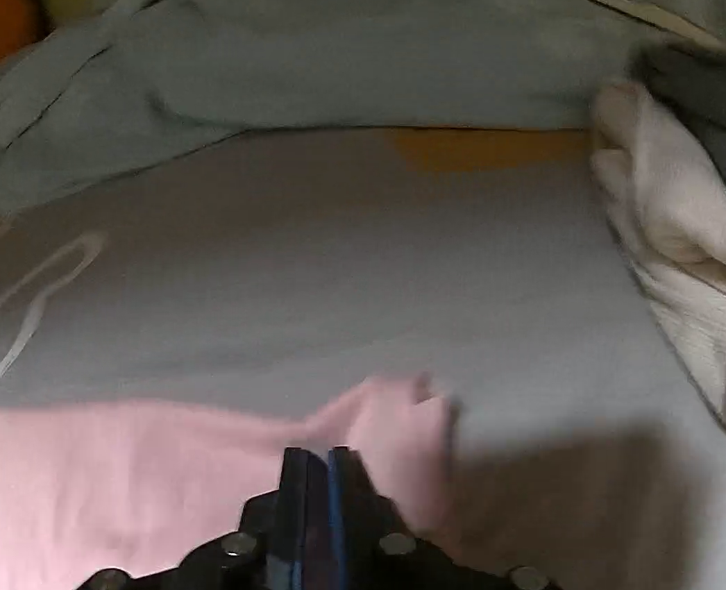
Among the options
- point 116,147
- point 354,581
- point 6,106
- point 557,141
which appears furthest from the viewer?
point 6,106

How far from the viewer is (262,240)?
0.202 metres

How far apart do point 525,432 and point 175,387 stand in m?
0.120

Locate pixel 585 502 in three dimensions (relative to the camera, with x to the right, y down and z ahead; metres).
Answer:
(0.061, 0.051, 0.092)

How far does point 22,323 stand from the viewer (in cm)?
20.9

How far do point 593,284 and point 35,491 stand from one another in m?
0.227

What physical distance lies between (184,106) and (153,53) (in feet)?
0.242

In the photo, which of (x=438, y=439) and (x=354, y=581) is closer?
(x=354, y=581)

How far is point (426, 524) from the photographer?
94 millimetres

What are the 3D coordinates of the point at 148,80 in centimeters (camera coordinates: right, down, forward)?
(-17.6, -19.3, 30.3)

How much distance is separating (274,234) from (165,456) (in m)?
0.118

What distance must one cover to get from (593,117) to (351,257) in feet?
0.514

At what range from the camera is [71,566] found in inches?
3.70

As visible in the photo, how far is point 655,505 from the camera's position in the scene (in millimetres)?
85

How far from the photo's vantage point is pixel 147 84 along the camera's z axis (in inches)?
11.97

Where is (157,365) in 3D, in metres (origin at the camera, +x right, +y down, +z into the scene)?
(-0.082, 0.027, 0.155)

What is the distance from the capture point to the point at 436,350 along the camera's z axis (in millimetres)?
136

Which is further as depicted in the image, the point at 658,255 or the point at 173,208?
the point at 173,208

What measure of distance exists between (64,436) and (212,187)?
180mm

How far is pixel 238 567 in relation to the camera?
2.51 inches

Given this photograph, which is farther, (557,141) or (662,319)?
(557,141)

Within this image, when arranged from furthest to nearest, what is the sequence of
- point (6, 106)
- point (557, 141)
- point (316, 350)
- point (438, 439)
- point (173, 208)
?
point (6, 106), point (173, 208), point (557, 141), point (316, 350), point (438, 439)

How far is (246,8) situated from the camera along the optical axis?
277 millimetres
